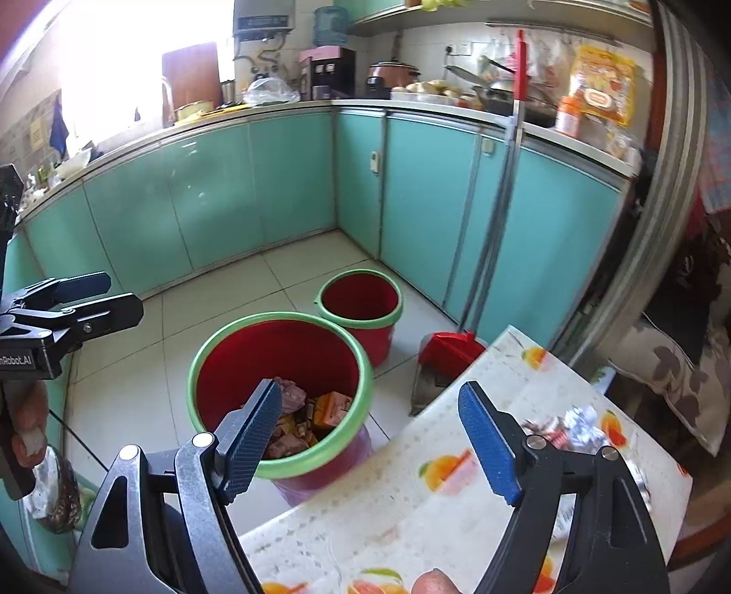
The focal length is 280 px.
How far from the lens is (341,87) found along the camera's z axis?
125.4 cm

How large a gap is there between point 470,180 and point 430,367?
58.6cm

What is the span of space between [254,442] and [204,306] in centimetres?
123.7

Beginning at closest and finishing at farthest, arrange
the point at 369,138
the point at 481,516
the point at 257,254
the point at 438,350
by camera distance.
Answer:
the point at 481,516, the point at 438,350, the point at 369,138, the point at 257,254

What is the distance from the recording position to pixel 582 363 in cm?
39.6

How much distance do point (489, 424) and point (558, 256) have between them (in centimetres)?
68.5

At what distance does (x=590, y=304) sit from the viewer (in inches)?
23.13

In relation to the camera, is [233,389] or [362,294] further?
[362,294]

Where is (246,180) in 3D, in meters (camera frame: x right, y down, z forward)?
(-0.558, -0.590, 1.124)

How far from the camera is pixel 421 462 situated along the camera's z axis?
28.2 cm

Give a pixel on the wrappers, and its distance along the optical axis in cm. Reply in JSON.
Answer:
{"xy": [574, 423], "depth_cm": 26.2}

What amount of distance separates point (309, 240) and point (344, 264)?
0.322m

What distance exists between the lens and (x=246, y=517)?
1.739 feet

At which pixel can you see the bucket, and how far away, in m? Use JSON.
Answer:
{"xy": [273, 347], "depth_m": 0.440}

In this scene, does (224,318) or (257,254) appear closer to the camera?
(224,318)

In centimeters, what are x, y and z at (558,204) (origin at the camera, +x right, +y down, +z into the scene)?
(45.8, -24.7, 52.7)

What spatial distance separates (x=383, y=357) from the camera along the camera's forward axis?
0.891 m

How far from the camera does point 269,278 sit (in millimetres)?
1265

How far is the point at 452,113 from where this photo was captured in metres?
0.635
